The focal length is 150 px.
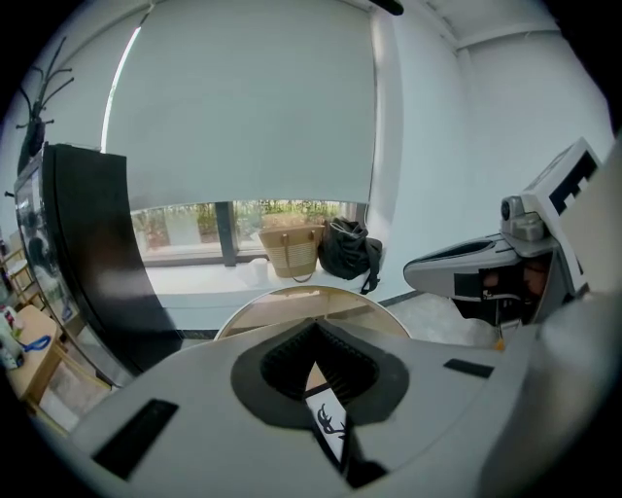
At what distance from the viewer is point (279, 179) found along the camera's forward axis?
27.38 inches

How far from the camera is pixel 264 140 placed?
0.602 m

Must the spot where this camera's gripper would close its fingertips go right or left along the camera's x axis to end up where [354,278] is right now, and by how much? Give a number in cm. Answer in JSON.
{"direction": "right", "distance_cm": 22.7}

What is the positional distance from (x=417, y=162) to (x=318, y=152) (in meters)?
0.573

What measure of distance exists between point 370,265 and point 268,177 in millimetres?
699

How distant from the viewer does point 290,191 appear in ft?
2.405

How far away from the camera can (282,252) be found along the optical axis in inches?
27.70

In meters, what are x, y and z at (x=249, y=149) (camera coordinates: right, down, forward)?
(-0.304, -0.472, 0.596)

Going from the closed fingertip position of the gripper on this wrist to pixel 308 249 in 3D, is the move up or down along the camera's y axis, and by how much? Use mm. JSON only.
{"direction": "up", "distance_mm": 43}

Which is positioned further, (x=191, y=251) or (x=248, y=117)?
(x=191, y=251)

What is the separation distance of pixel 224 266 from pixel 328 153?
2.935ft

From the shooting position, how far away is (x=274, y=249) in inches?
27.59

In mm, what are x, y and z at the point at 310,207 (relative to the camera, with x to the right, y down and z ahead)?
(-17, -310, 1118)

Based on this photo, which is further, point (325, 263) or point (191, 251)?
point (191, 251)

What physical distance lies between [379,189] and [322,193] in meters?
0.366

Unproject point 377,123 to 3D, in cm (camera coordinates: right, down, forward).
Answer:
(41.0, -78.7, 71.8)

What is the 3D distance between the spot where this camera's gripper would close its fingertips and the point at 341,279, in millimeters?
735

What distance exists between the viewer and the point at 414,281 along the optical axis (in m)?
0.118

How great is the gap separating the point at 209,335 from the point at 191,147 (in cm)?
101.4

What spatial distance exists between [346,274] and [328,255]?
0.167 m

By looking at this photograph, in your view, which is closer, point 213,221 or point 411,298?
point 213,221

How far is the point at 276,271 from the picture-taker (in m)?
0.773

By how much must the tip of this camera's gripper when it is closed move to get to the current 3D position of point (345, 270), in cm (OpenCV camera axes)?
(16.6, 7.1, 65.0)

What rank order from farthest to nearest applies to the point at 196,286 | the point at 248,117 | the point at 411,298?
the point at 411,298 → the point at 196,286 → the point at 248,117

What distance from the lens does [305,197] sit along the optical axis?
0.772m

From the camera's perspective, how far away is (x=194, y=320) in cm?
62.7

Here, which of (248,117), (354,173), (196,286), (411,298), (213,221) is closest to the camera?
(248,117)
